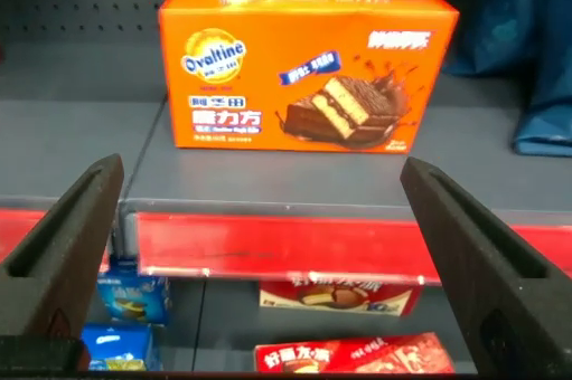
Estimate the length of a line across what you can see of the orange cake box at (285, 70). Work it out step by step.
True size ≈ 17.6 cm
Endpoints: (166, 68), (436, 74)
Size in pixels = √((436 − 166)² + (74 − 68)²) = 270 px
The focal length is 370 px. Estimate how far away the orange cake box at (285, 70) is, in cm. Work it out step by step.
Distance from the camera = focal length × true size / size in pixels = 370 × 17.6 / 270 = 24.1 cm
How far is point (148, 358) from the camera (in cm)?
47.5
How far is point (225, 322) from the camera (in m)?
0.610
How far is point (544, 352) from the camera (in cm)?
6.4
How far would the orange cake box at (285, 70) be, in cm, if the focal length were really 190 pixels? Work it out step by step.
Distance from the camera = focal length × true size / size in pixels = 190 × 17.6 / 270 = 12.4 cm
